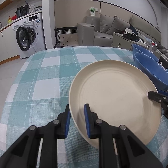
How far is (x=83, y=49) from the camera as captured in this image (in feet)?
1.316

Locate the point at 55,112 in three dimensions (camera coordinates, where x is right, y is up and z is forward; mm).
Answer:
(-62, -62, 155)

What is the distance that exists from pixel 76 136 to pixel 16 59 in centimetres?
202.2

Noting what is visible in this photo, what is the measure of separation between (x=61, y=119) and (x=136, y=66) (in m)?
0.230

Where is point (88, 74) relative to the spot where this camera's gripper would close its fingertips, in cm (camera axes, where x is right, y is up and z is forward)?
(2.1, 5.8, 4.3)

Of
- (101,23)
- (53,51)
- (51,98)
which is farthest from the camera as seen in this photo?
(101,23)

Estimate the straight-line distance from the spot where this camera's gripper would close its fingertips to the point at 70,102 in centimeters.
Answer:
2.3

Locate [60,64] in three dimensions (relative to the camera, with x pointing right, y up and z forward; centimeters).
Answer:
(-9.0, 7.3, 28.4)

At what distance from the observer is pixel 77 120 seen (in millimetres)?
107

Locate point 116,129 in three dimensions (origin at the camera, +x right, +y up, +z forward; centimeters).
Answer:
(3.3, -4.5, 6.5)

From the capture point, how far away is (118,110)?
0.432 ft

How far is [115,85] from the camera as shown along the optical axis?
0.544ft

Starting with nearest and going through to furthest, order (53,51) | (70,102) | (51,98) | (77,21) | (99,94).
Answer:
(70,102)
(99,94)
(51,98)
(53,51)
(77,21)

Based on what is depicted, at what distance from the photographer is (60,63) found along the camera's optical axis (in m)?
0.292

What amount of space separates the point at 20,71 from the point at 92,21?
177.2cm

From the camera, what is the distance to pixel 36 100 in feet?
0.556

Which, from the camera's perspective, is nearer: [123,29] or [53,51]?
[53,51]

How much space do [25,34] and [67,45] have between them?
0.978 metres

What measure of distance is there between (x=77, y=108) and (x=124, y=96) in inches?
3.93

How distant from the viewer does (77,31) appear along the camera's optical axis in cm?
146.5

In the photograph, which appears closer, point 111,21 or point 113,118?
point 113,118

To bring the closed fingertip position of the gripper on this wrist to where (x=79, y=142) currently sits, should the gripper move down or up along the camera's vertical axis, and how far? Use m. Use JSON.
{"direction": "down", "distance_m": 0.069}

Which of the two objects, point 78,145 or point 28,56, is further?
point 28,56

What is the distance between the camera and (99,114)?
127 millimetres

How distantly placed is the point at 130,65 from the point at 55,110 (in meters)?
0.210

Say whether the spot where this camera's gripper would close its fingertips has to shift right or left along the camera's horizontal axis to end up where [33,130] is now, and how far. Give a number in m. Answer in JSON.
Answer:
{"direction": "left", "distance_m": 0.035}

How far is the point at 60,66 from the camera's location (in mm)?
274
